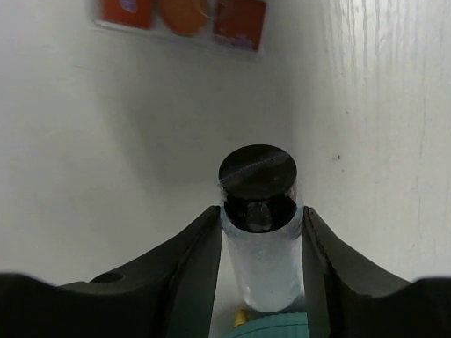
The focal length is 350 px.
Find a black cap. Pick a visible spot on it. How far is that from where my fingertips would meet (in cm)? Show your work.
Where the fingertips would meet: pixel (262, 214), depth ≈ 14.9 cm
Black cap: pixel (258, 172), depth ≈ 12.7 cm
Ahead = object depth − fingertip depth = 12.7 − 14.9 = -2.2 cm
Right of the fingertips ≈ -0.1 cm
Down from the fingertips ≈ -1.8 cm
Total distance = √(ahead² + right² + down²) = √((-2.2)² + (-0.1)² + (-1.8)²) = 2.8 cm
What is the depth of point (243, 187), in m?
0.12
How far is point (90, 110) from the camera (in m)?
0.16
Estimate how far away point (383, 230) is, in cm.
20.0
